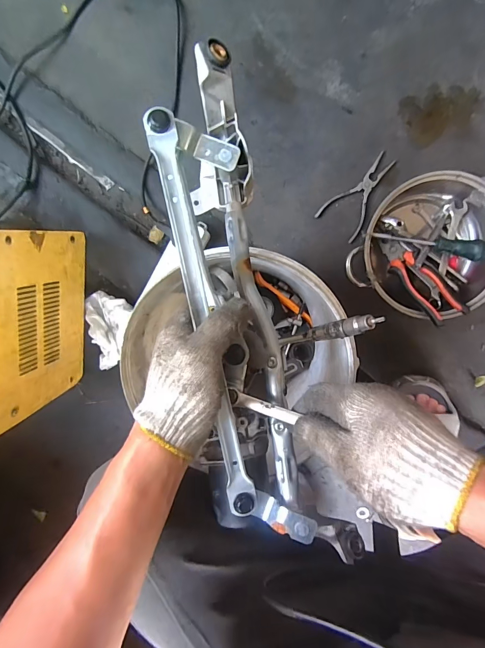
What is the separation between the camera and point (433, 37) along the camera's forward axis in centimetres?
54.3

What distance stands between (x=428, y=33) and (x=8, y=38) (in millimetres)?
688

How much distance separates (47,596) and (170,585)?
4.40 inches

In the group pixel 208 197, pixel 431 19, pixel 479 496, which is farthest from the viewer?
pixel 431 19

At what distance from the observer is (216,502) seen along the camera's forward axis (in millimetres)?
346

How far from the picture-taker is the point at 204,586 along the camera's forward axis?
32.6 cm

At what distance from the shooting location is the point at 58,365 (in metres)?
0.63

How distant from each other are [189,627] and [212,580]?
43 mm

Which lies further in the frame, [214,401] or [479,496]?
[214,401]

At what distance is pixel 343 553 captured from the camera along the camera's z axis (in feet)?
1.05

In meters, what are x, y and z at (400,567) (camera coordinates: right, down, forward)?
(0.182, 0.281, 0.401)

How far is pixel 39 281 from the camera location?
1.782 ft

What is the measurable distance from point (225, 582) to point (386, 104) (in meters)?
0.70

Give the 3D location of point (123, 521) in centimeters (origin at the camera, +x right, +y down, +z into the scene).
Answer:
(-8.7, 14.4, 25.3)

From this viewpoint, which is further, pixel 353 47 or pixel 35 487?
pixel 35 487

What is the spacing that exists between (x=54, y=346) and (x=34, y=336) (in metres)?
0.05

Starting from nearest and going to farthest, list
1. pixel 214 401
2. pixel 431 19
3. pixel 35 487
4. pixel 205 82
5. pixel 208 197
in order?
pixel 214 401 → pixel 205 82 → pixel 208 197 → pixel 431 19 → pixel 35 487

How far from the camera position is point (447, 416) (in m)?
0.59

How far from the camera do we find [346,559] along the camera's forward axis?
32.0cm

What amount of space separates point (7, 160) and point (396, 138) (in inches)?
26.79

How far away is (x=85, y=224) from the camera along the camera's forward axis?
24.99 inches

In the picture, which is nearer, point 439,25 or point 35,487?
point 439,25

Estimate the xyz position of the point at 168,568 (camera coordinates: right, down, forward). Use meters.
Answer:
(-0.068, 0.224, 0.318)
